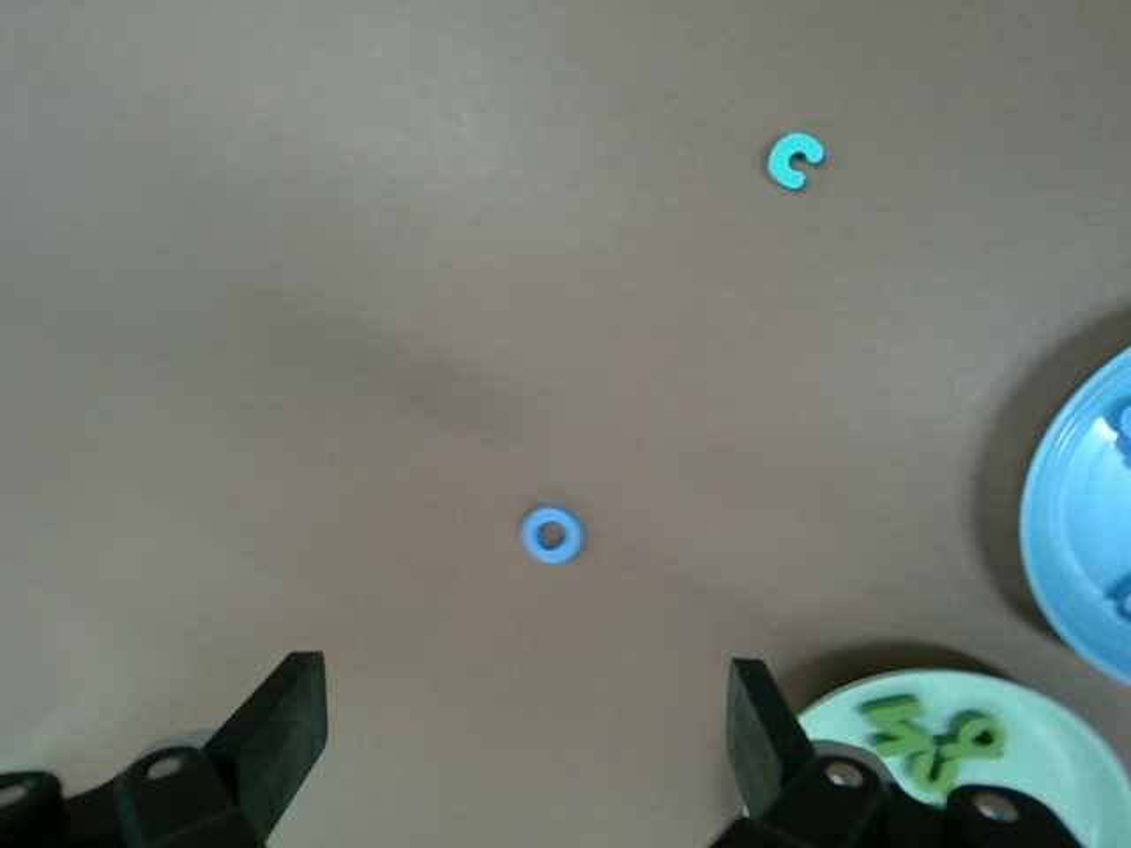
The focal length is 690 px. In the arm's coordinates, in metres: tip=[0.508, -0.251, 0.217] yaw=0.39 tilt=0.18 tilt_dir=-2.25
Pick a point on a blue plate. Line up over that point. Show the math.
Blue plate: at (1078, 486)
Spot straight below the gripper: (615, 472)
Gap right in the picture ≈ 0.233 m
Gap up in the picture ≈ -0.001 m
Picture right, in the arm's axes = (cos(yaw), sin(yaw)) = (cos(0.39), sin(0.39)) = (0.925, 0.380)
Picture up, in the arm's axes = (-sin(yaw), cos(yaw)) = (-0.380, 0.925)
Move = gap right · picture right + gap up · picture up = 0.233 · (0.925, 0.380) + (-0.001) · (-0.380, 0.925) = (0.216, 0.088) m
Goal = tip + move = (0.508, -0.251) + (0.216, 0.088) = (0.724, -0.163) m
Length of the move = √(0.216² + 0.088²) = 0.233 m
Lined up before the move (within 0.02 m)? 0.233 ≥ 0.02, so no
